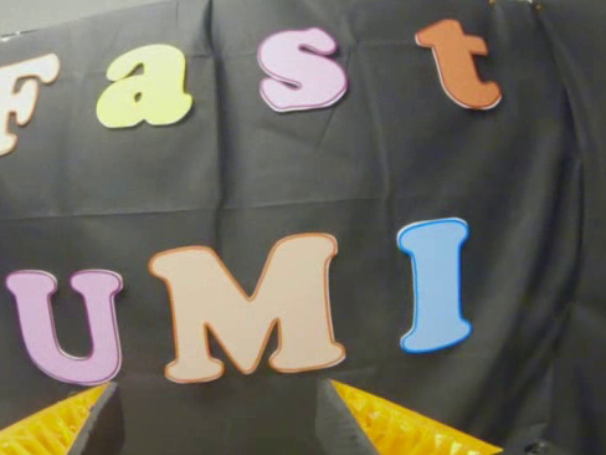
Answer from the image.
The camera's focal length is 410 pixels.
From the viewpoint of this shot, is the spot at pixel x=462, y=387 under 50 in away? yes
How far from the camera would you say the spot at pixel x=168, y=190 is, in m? Somewhere near 0.746 m.
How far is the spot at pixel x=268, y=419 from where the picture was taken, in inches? 28.2 in or so.
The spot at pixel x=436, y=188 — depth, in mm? It's 785 mm away.
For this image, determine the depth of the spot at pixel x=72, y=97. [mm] Its depth is about 781 mm.
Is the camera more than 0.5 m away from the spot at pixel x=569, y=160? yes
